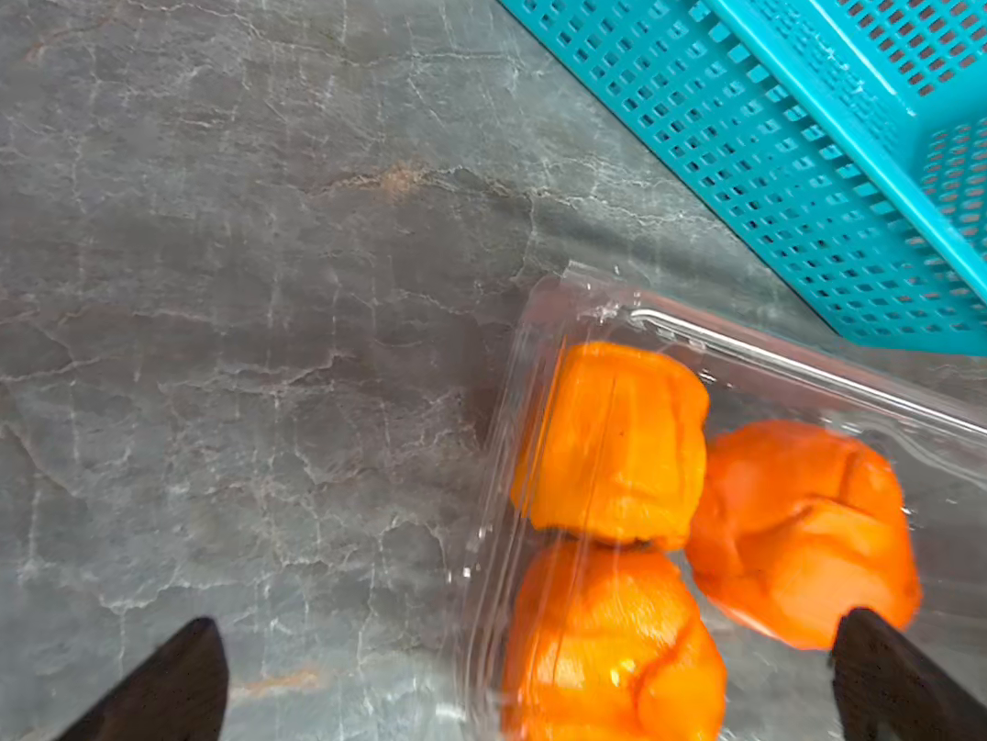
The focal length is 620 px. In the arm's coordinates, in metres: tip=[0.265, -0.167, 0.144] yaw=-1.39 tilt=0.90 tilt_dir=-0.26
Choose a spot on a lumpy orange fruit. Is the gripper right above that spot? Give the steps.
Lumpy orange fruit: pixel (608, 478)
Where the gripper would land: (345, 571)
Error right in the image ≈ 0.066 m
Error up in the image ≈ 0.027 m
Image right, in the arm's axes = (cos(yaw), sin(yaw)) = (cos(-1.39), sin(-1.39)) = (0.180, -0.984)
Image up, in the arm's axes = (-sin(yaw), cos(yaw)) = (0.984, 0.180)
Move = error right · image right + error up · image up = 0.066 · (0.180, -0.984) + 0.027 · (0.984, 0.180) = (0.038, -0.060) m
Target = tip + move = (0.265, -0.167) + (0.038, -0.060) = (0.303, -0.227) m
Length of the move = √(0.038² + (-0.060)²) = 0.071 m
Lined up (within 0.02 m)? 0.071 ≥ 0.02, so no
